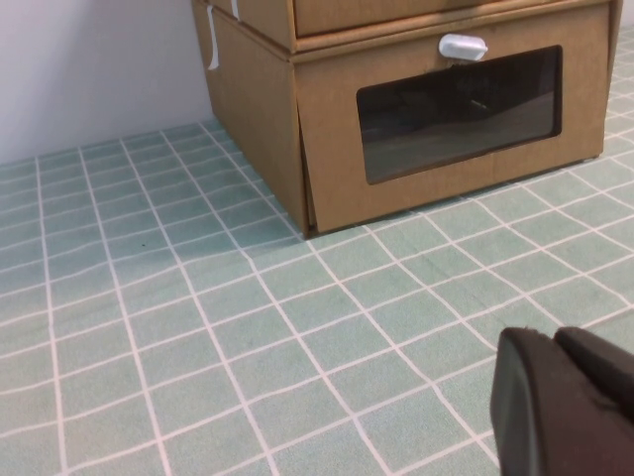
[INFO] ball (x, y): Not in the image
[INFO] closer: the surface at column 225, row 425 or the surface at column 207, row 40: The surface at column 225, row 425
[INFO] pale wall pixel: column 89, row 70
